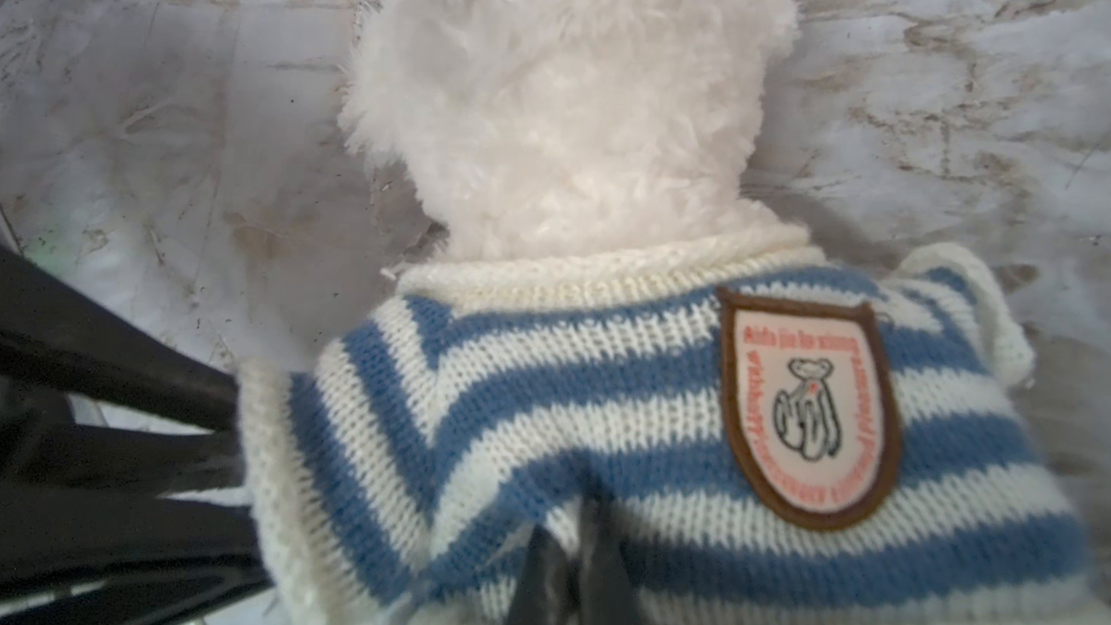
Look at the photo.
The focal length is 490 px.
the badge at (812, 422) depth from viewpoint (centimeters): 8.3
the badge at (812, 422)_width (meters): 0.030
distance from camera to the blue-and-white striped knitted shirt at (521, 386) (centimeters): 8.9
